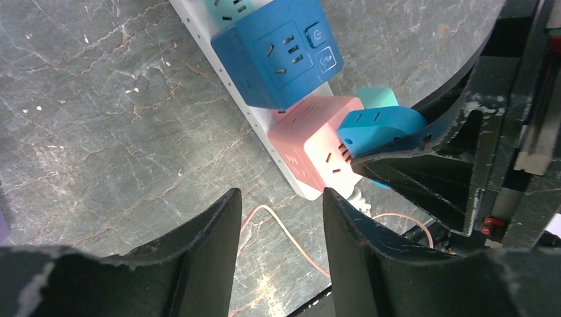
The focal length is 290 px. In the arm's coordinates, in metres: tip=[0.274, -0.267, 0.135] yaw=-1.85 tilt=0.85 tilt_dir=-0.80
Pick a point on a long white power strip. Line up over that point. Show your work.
Long white power strip: pixel (258, 118)
Spot straight below the gripper: (213, 159)
Gap right in the picture ≈ 0.032 m
Gap up in the picture ≈ 0.036 m
Picture right, in the arm's axes = (cos(yaw), sin(yaw)) = (cos(-1.85), sin(-1.85)) = (-0.276, -0.961)
Picture up, in the arm's axes = (-sin(yaw), cos(yaw)) = (0.961, -0.276)
Move = gap right * picture right + gap up * picture up = 0.032 * (-0.276, -0.961) + 0.036 * (0.961, -0.276) = (0.026, -0.041) m
Target = tip + move = (0.274, -0.267) + (0.026, -0.041) = (0.300, -0.308) m
Length of the move = sqrt(0.026^2 + (-0.041)^2) = 0.049 m
Lined up to begin with (within 0.02 m)? 0.049 >= 0.02, so no
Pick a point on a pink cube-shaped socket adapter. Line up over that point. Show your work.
Pink cube-shaped socket adapter: pixel (308, 145)
Spot straight below the gripper: (213, 159)
Gap right in the picture ≈ 0.042 m
Gap up in the picture ≈ 0.019 m
Picture right, in the arm's axes = (cos(yaw), sin(yaw)) = (cos(-1.85), sin(-1.85)) = (-0.276, -0.961)
Picture up, in the arm's axes = (-sin(yaw), cos(yaw)) = (0.961, -0.276)
Move = gap right * picture right + gap up * picture up = 0.042 * (-0.276, -0.961) + 0.019 * (0.961, -0.276) = (0.007, -0.046) m
Target = tip + move = (0.274, -0.267) + (0.007, -0.046) = (0.281, -0.313) m
Length of the move = sqrt(0.007^2 + (-0.046)^2) = 0.047 m
Lined up to begin with (within 0.02 m)? 0.047 >= 0.02, so no
